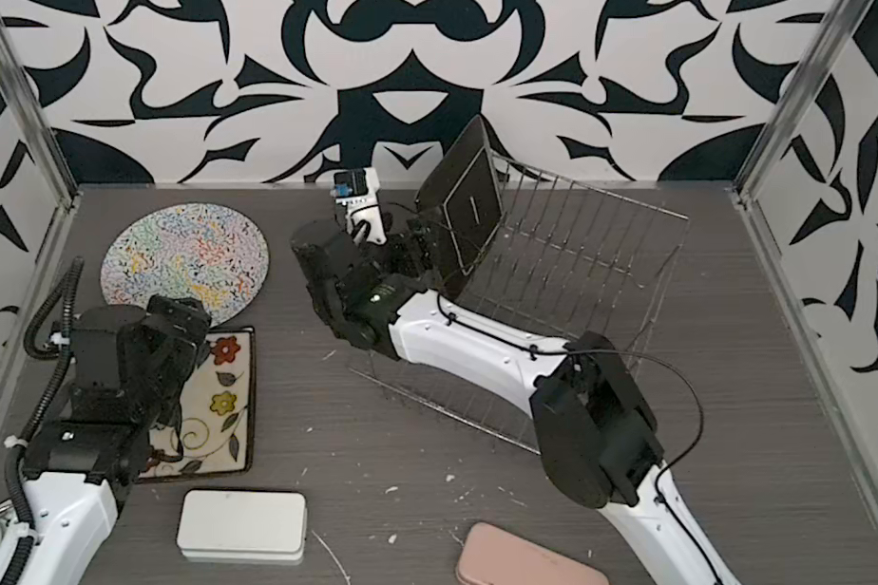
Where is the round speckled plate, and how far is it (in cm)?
(217, 255), 113.8 cm
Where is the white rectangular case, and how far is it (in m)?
(220, 527), 0.831 m
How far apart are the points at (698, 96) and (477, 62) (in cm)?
37.1
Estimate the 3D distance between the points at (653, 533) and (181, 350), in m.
0.47
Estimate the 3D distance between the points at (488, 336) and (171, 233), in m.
0.68
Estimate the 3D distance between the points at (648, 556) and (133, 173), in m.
0.99
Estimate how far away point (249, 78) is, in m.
1.12
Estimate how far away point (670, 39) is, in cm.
107.9
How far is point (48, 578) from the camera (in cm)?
48.0
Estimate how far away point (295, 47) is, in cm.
108.2
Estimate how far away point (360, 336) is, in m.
0.74
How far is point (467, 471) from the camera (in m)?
0.92
